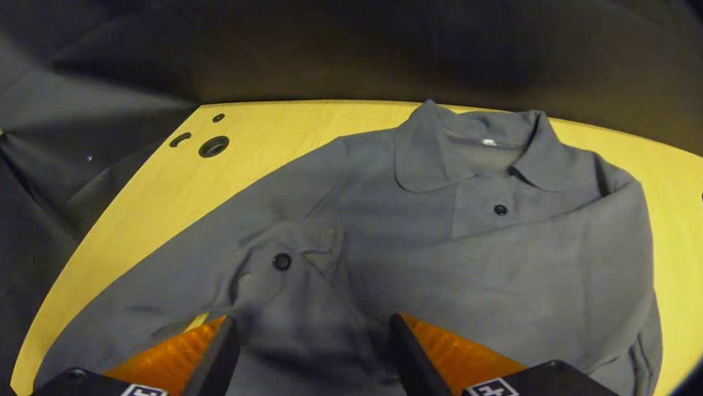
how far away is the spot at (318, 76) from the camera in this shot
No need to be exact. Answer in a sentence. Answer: The range from the camera to the spot at (318, 76) is 38 cm.
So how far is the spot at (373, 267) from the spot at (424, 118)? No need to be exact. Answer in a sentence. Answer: The direct distance between the spot at (373, 267) and the spot at (424, 118) works out to 23 cm.
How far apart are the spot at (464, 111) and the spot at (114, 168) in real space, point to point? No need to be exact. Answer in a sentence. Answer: distance from the spot at (464, 111) to the spot at (114, 168) is roughly 71 cm
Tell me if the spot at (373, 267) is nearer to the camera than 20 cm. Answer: no
